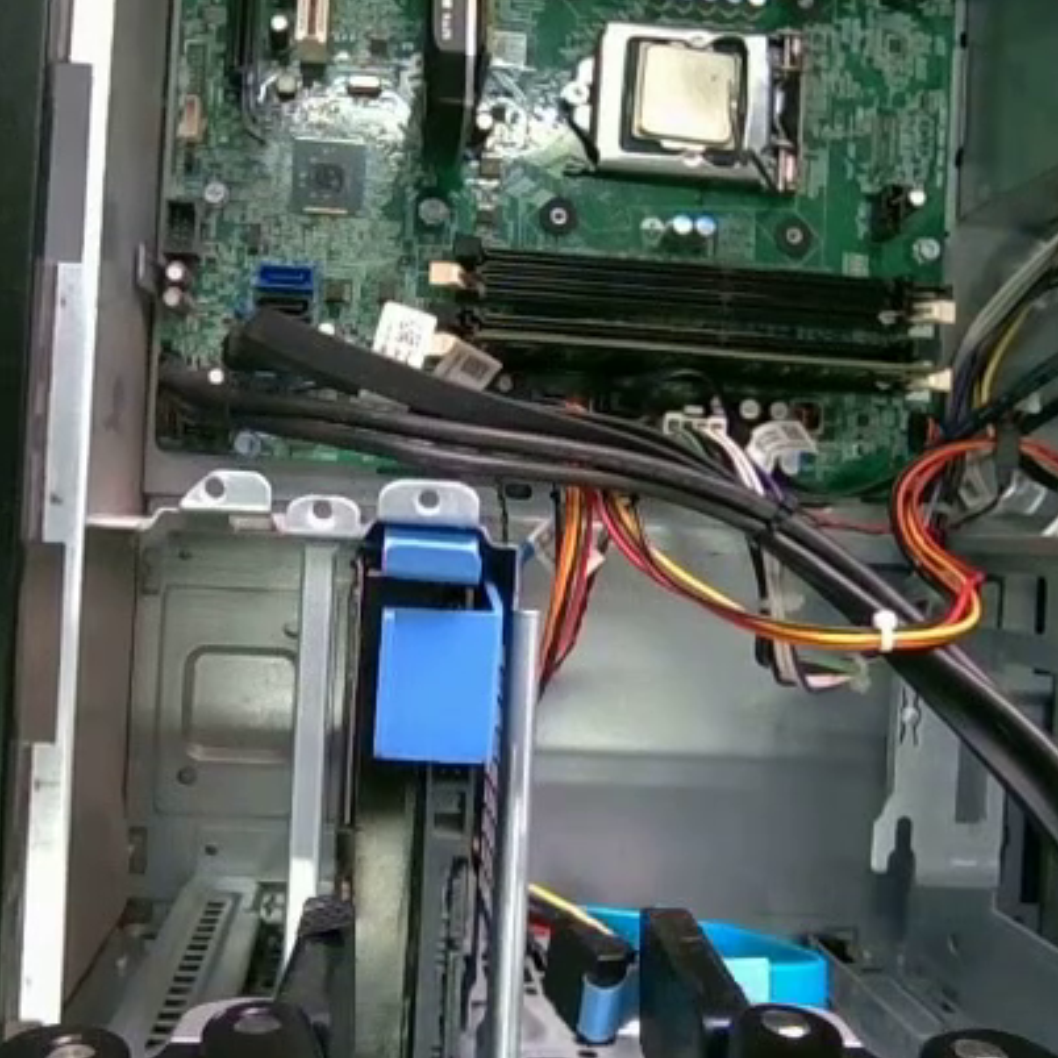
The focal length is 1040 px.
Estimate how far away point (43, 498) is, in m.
0.163
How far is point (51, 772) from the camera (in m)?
0.164
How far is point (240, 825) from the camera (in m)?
0.325
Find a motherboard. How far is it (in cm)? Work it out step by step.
Location: (606, 148)
Opposite edges: (167, 156), (948, 190)
Apparent size = sqrt((948 - 167)^2 + (190 - 156)^2) = 782 px
True size ≈ 24.5 cm
Distance from the camera = focal length * true size / apparent size = 1040 * 24.5 / 782 = 32.6 cm
